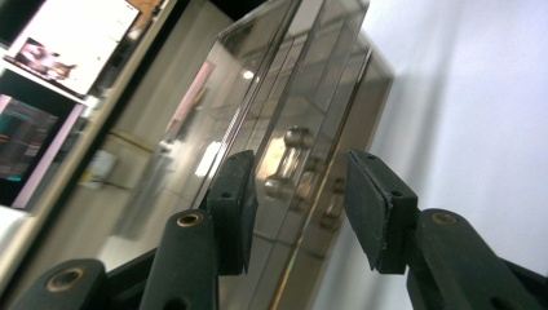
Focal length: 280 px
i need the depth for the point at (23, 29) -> 1.138m
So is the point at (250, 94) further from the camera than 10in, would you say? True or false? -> false
